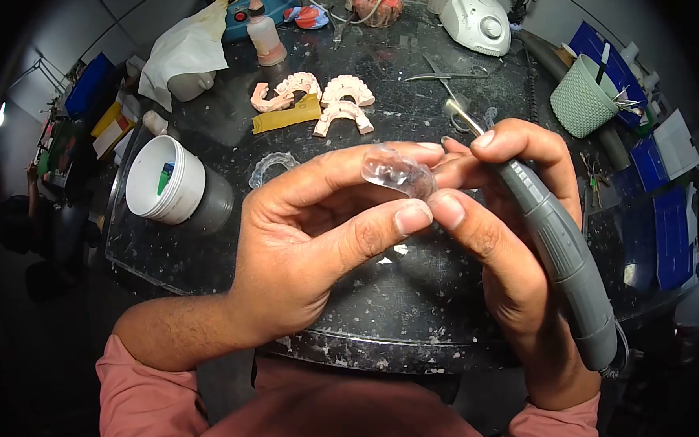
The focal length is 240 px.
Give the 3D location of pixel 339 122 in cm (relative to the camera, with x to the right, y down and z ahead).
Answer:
(-1.1, -10.8, 25.8)

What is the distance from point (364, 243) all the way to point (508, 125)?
3.19 inches

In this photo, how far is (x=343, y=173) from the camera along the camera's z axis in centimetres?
10.1

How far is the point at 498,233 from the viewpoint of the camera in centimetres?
9.1

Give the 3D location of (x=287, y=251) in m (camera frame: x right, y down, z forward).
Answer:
(-0.030, 0.016, 0.113)

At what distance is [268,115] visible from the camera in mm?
256

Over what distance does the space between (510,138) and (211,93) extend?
38.8cm

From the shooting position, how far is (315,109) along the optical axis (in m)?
0.256

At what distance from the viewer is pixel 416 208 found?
0.098 meters

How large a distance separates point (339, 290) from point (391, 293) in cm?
4.8

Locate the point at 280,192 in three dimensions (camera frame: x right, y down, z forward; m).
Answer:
(-0.032, -0.012, 0.109)

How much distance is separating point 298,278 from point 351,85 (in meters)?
0.238

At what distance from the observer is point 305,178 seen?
0.342 ft

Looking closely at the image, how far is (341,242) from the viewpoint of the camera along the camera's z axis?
0.344 ft

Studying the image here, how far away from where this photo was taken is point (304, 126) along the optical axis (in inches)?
10.11

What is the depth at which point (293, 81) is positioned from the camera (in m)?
0.261

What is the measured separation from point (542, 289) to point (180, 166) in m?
0.302
